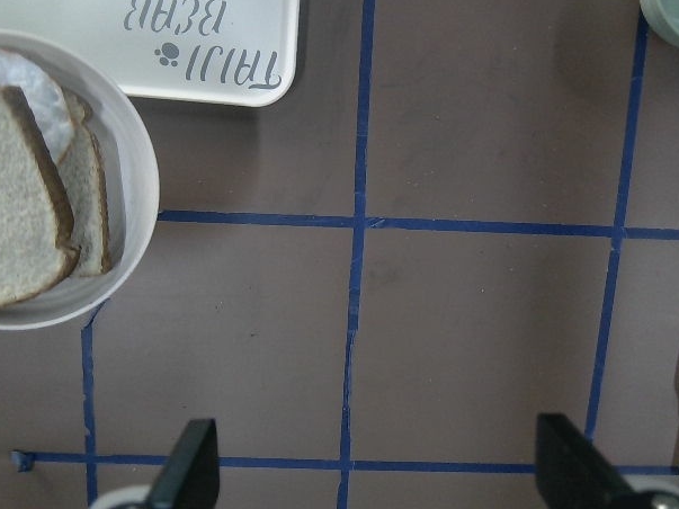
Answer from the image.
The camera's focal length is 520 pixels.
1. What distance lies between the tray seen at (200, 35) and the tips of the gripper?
Approximately 0.379m.
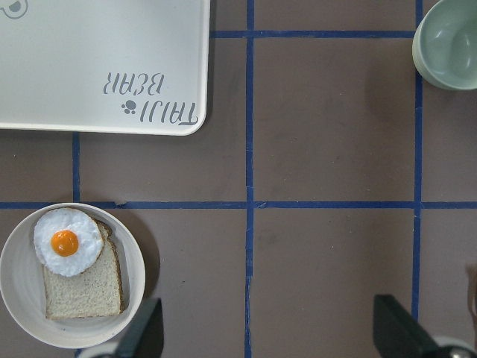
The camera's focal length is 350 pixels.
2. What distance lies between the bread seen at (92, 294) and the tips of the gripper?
Approximately 0.394m.
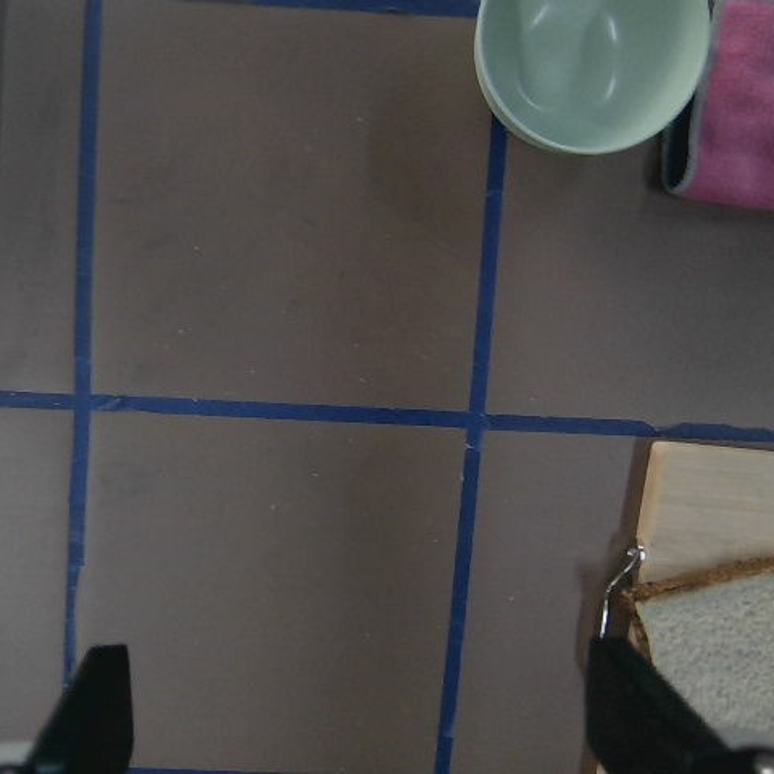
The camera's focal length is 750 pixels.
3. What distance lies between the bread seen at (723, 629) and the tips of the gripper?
Approximately 0.381m.
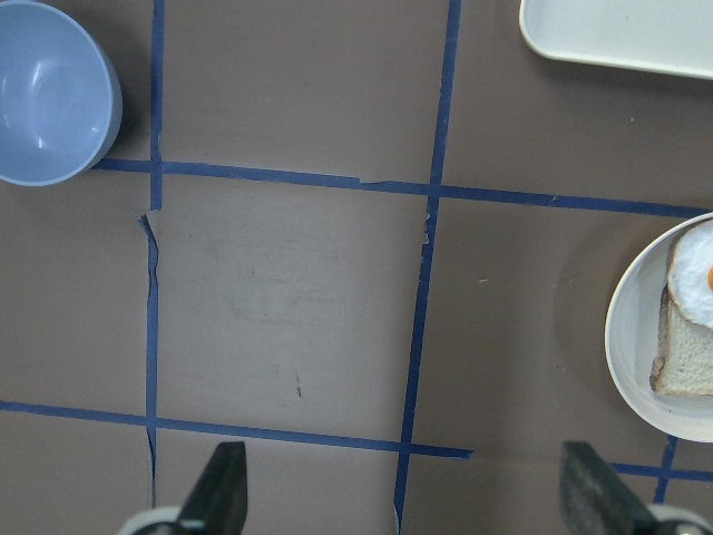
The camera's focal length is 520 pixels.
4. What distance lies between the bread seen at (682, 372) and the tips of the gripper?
Approximately 0.382m.
